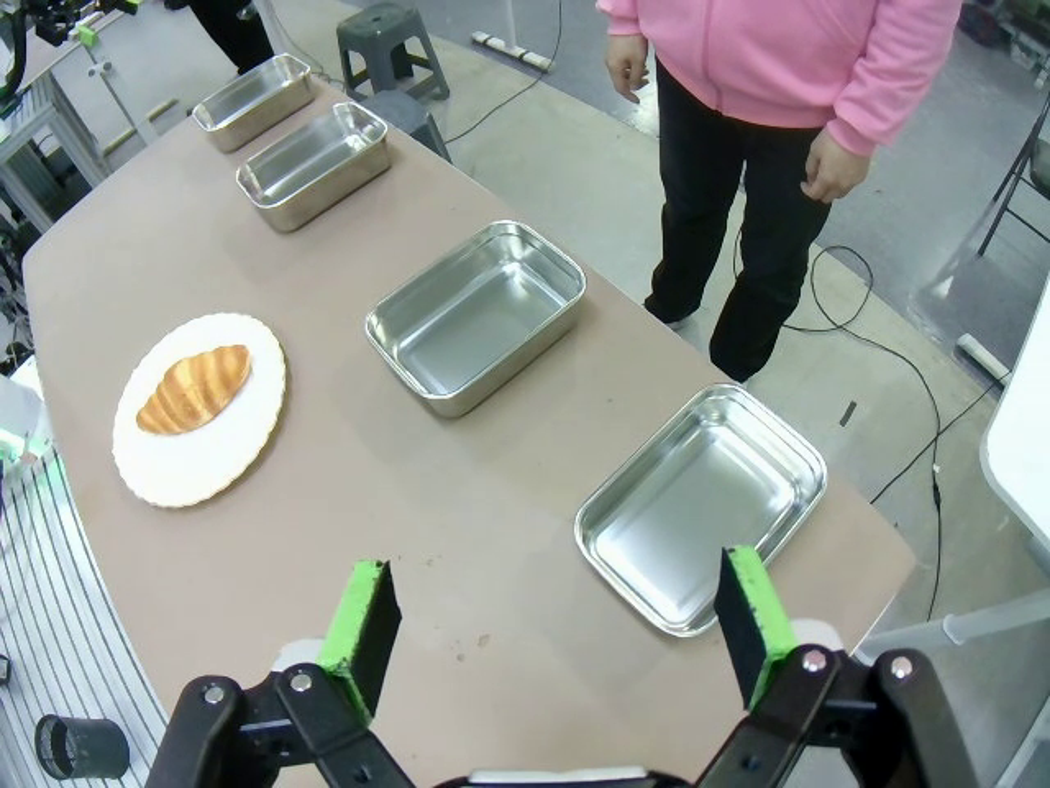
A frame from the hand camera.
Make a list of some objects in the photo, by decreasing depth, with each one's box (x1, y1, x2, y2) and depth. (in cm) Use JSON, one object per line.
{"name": "gray plastic stool", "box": [336, 2, 450, 100], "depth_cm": 172.5}
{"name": "gray plastic stool", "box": [363, 90, 451, 163], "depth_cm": 148.0}
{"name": "rectangular metal tray", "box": [192, 54, 313, 153], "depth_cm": 80.3}
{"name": "rectangular metal tray", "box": [236, 102, 390, 231], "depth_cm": 70.7}
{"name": "rectangular metal tray", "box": [366, 222, 586, 417], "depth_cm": 56.9}
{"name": "brown croissant", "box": [136, 345, 251, 435], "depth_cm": 52.2}
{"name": "white plate", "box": [113, 314, 285, 507], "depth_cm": 51.6}
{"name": "rectangular metal tray", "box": [576, 384, 827, 637], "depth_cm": 48.1}
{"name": "white table", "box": [858, 284, 1050, 788], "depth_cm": 46.2}

